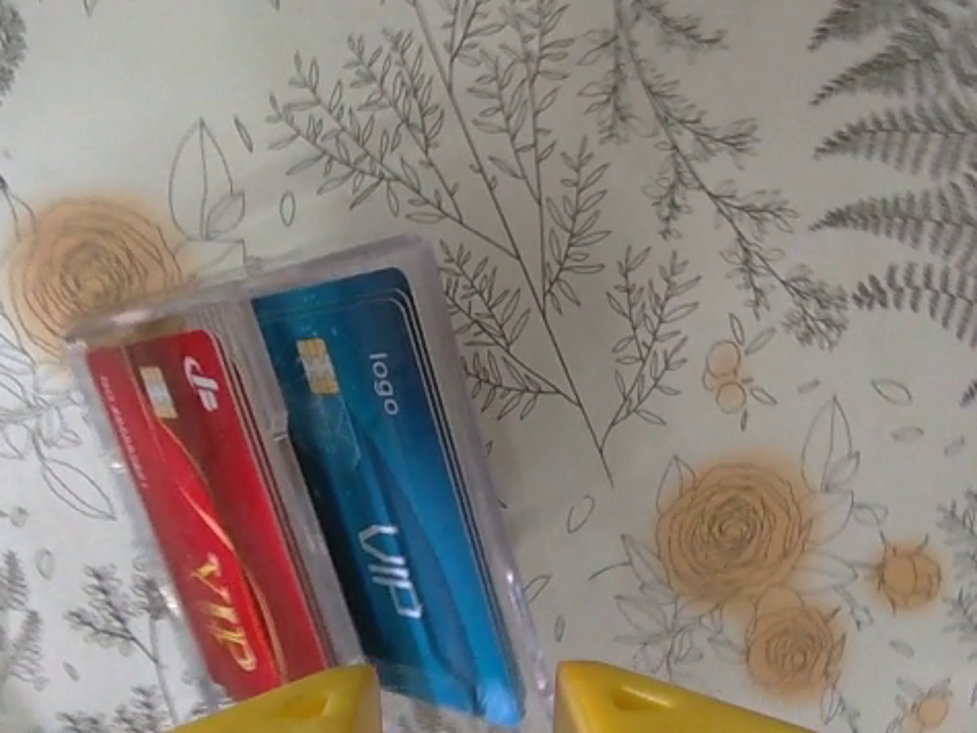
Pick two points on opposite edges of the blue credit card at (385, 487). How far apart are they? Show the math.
Real size ≈ 8.8 cm
Endpoints: (329, 283), (446, 705)
Apparent size = √((446 − 329)² + (705 − 283)²) = 438 px
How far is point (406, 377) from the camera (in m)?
0.139
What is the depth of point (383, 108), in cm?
18.5
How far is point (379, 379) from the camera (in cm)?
14.2
